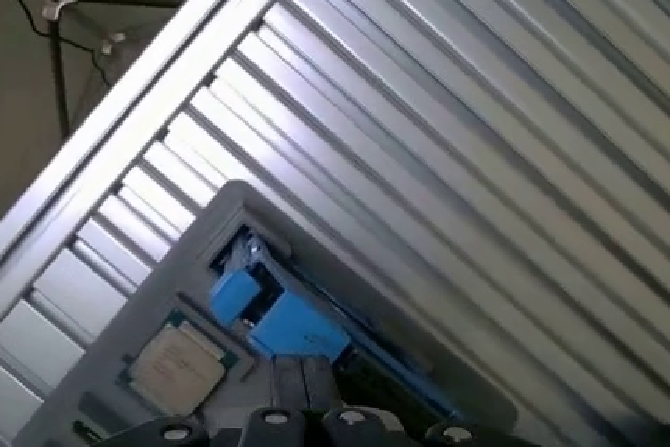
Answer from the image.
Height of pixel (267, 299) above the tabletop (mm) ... 157
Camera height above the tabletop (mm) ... 346
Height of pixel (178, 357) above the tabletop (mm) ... 23
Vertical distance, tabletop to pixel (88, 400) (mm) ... 20
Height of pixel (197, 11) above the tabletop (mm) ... 0
